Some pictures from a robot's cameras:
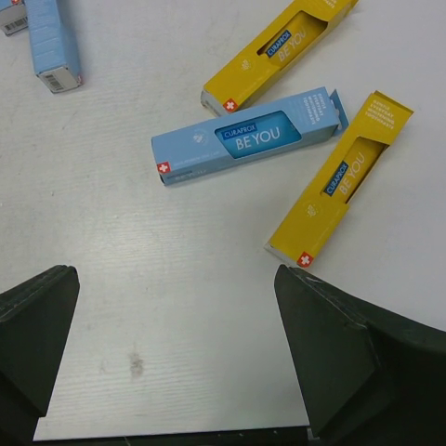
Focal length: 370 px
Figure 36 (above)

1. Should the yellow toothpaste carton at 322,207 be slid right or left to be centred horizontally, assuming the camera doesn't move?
left
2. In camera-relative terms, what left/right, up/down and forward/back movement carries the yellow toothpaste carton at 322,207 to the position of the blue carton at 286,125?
2.0 centimeters left; 7.2 centimeters up; 2.7 centimeters forward
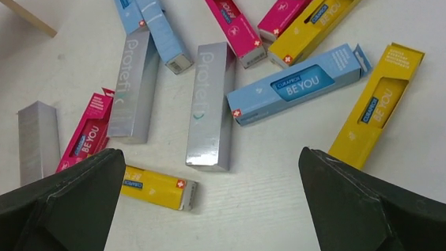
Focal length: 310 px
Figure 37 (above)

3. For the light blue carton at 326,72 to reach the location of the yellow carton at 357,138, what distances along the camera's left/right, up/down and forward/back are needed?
1.7 centimeters right; 7.3 centimeters down; 4.5 centimeters back
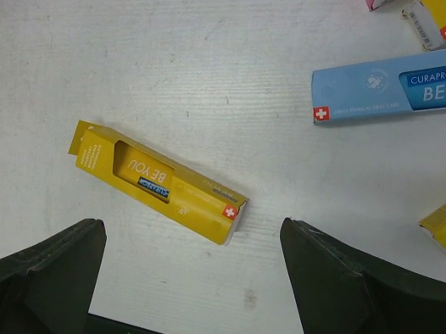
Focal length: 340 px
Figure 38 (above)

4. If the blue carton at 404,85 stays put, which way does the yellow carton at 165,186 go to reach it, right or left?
right
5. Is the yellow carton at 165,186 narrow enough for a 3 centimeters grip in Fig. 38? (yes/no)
no
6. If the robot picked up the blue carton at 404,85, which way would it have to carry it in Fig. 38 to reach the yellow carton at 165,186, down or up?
down
